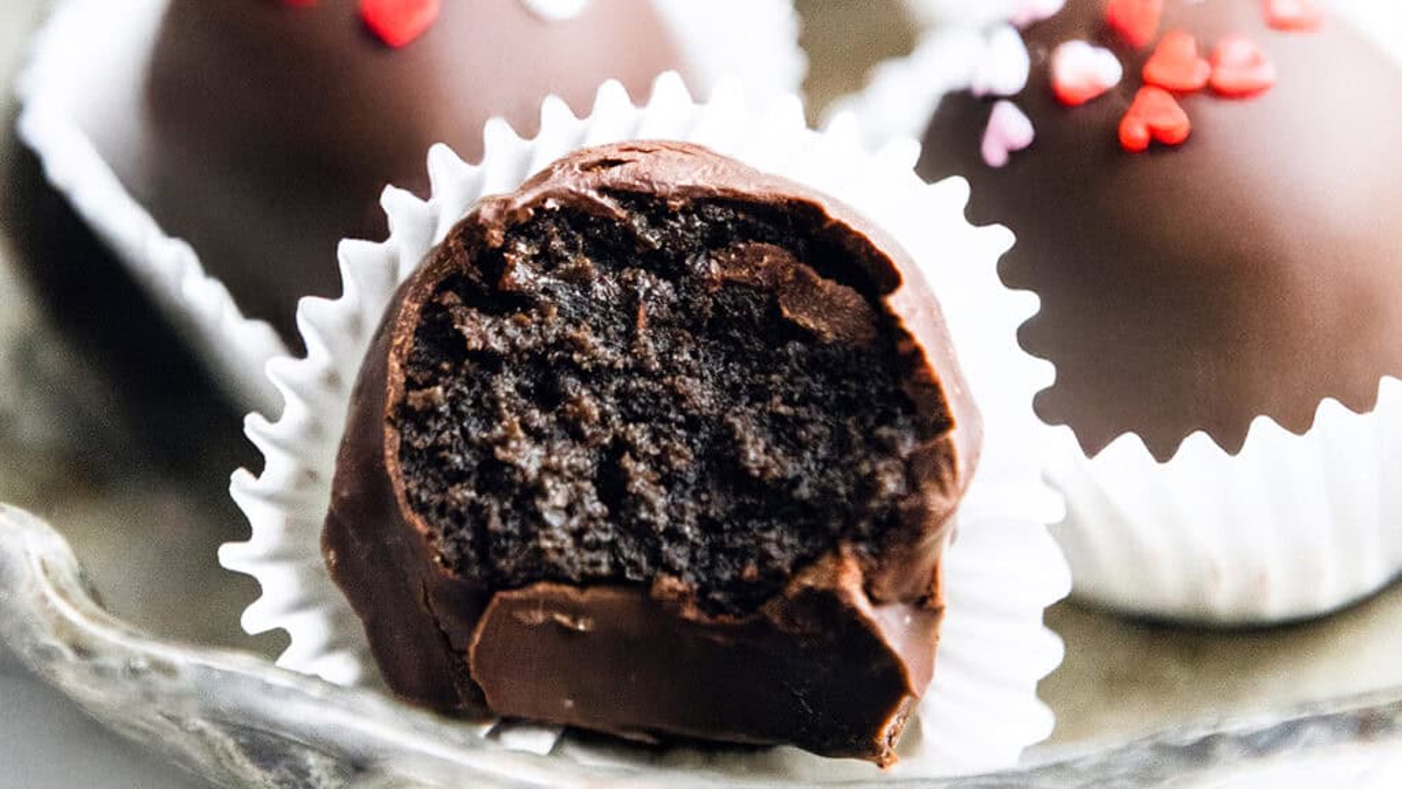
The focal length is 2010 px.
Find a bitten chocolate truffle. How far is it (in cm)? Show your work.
Location: (660, 463)
Endpoints: (347, 436), (964, 486)
Apparent size = sqrt((964 - 347)^2 + (486 - 436)^2) = 619 px
Real size: about 3.3 cm
Distance from the camera = focal length * real size / apparent size = 2010 * 3.3 / 619 = 10.7 cm
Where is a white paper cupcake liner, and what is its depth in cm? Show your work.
Location: (781, 145)
Endpoints: (277, 362), (1054, 496)
Apparent size = sqrt((1054 - 277)^2 + (496 - 362)^2) = 788 px
Real size: about 4.8 cm
Distance from the camera = focal length * real size / apparent size = 2010 * 4.8 / 788 = 12.2 cm
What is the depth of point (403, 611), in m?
0.113
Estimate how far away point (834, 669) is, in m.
0.107
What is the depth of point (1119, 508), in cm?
13.4
